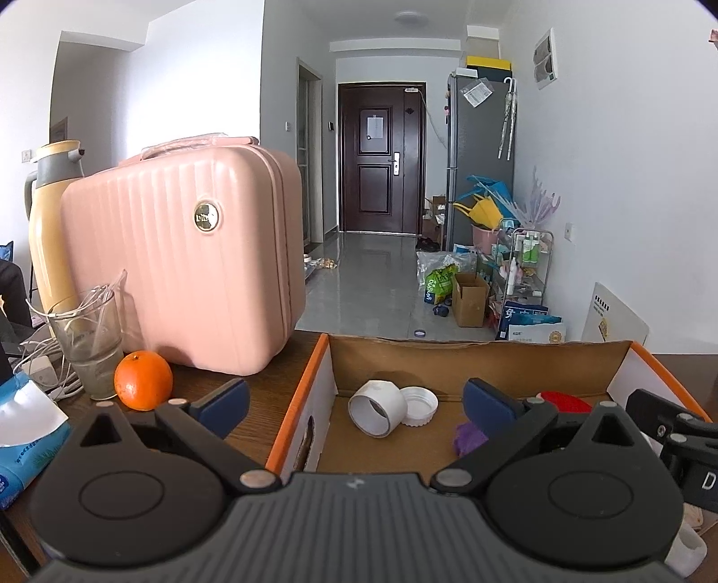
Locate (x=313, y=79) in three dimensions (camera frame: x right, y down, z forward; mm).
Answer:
(-507, -2516, 3238)

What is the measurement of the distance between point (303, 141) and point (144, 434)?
371.3cm

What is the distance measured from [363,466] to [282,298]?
0.18 m

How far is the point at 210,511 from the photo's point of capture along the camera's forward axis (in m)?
0.05

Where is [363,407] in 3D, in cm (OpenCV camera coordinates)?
(0.5, 8.9, 26.6)

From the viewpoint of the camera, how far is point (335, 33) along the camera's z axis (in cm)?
315.2

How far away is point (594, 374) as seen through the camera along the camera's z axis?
0.926ft

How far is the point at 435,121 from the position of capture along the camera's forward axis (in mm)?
3842

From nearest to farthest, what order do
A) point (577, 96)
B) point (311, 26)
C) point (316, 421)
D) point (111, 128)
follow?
1. point (316, 421)
2. point (577, 96)
3. point (111, 128)
4. point (311, 26)

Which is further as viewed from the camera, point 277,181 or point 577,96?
point 577,96

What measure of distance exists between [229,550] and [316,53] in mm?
4193

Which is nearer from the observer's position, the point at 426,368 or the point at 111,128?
the point at 426,368

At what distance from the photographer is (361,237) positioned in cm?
436.9

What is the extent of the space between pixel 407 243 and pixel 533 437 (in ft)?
13.53

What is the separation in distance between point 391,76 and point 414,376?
4.53 meters

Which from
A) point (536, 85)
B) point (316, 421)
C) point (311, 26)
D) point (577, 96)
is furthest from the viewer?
point (311, 26)

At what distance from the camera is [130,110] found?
7.563 ft

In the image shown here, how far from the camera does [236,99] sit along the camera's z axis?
7.088 feet

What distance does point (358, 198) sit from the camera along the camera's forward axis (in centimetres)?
446.3

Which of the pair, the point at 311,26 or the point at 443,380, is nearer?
the point at 443,380

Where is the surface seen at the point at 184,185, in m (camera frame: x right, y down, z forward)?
(-0.150, -0.098, 0.252)

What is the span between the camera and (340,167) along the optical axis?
14.233 feet
